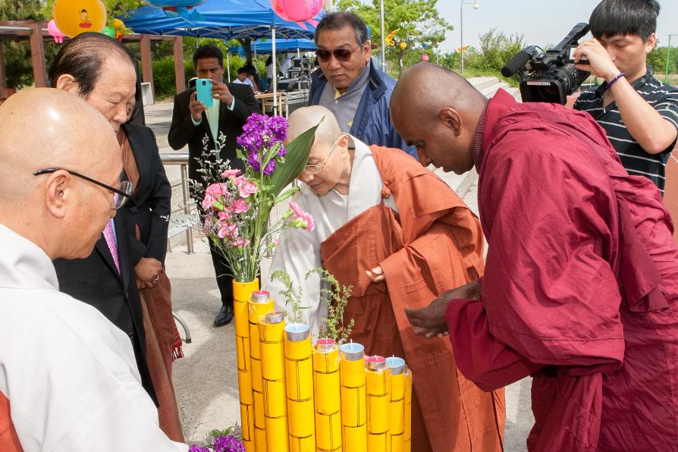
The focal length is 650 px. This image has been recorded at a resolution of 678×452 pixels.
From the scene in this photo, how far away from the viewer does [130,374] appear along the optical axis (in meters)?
1.06

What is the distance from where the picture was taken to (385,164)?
2401 mm

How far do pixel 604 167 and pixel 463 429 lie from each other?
1272mm

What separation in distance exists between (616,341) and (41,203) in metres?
1.17

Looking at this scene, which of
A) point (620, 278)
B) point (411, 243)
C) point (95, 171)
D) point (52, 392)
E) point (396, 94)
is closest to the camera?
point (52, 392)

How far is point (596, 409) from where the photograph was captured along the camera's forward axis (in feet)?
4.95

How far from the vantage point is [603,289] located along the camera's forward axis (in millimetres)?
1381

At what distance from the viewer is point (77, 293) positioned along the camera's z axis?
216cm

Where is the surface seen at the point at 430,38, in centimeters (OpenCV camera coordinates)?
(554, -1140, 3974)

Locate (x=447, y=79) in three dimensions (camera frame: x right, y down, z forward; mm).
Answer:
(289, -394, 1755)

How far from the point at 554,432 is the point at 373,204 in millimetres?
1067

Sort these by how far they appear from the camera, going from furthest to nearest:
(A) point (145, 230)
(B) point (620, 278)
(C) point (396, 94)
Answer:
1. (A) point (145, 230)
2. (C) point (396, 94)
3. (B) point (620, 278)

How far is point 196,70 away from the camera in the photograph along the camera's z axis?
4.56 metres

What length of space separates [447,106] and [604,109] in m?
1.08

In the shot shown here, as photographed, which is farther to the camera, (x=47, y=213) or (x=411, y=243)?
(x=411, y=243)

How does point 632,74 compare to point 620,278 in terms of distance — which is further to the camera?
point 632,74

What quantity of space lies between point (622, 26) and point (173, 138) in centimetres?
293

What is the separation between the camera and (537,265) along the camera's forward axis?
1.36 m

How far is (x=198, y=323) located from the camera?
4679 millimetres

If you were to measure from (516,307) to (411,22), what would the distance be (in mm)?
37867

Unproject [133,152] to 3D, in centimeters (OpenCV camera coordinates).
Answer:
(-84, -30, 264)

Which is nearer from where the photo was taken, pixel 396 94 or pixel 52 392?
pixel 52 392

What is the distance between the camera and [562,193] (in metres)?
1.37
